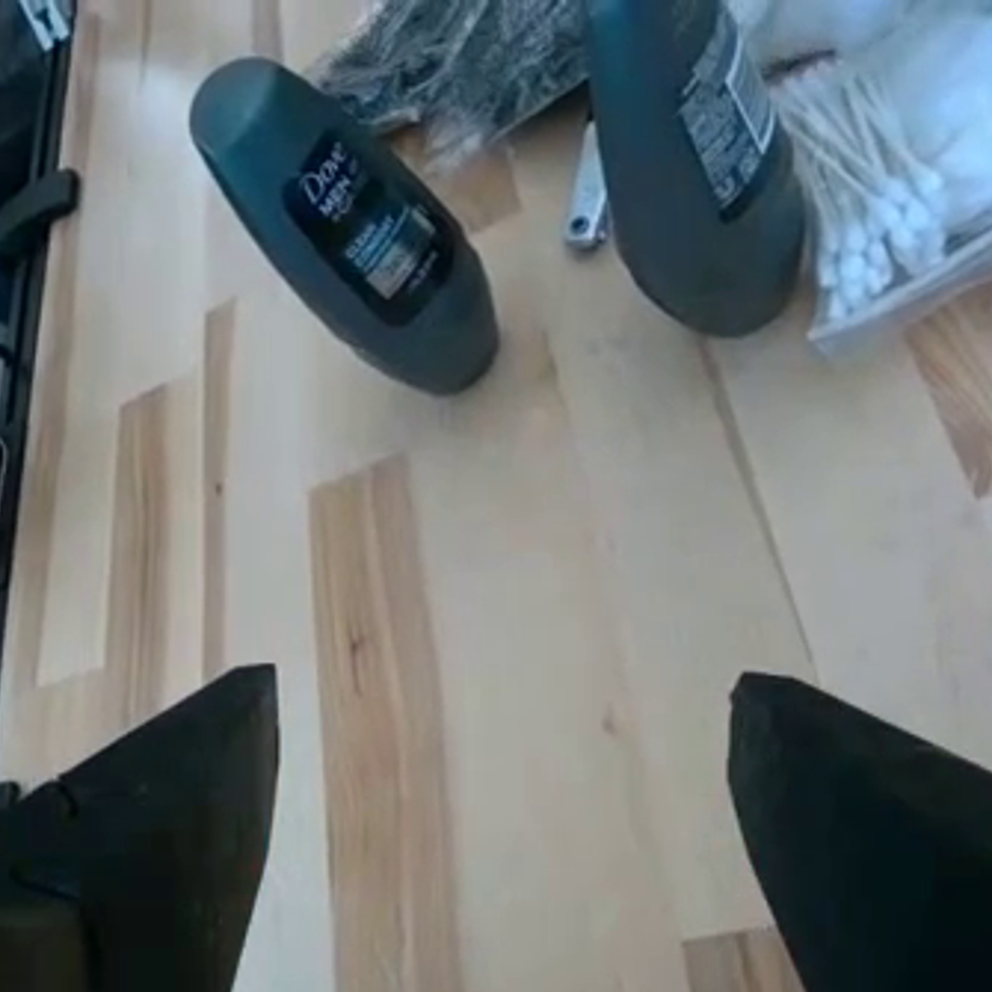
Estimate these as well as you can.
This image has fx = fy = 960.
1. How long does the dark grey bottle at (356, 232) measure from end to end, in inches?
About 4.3 in
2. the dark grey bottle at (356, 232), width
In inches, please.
About 1.6 in
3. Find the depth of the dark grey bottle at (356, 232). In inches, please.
About 9.6 in
